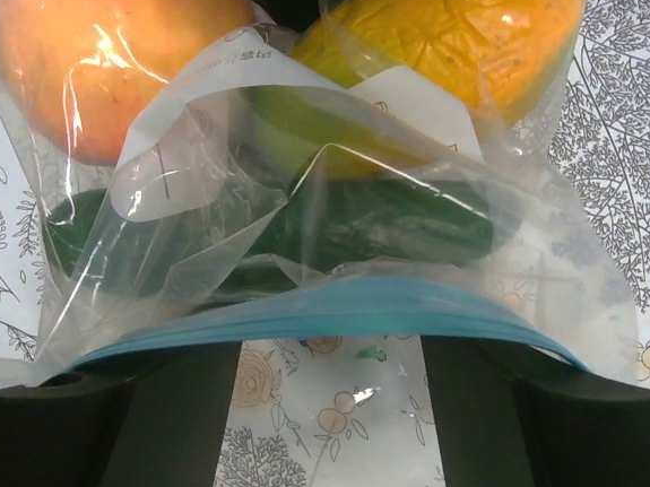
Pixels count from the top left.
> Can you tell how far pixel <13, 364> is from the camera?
21 centimetres
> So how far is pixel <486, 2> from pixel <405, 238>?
8 centimetres
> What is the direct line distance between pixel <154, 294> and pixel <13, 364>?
8 centimetres
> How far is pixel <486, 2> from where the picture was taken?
13 centimetres
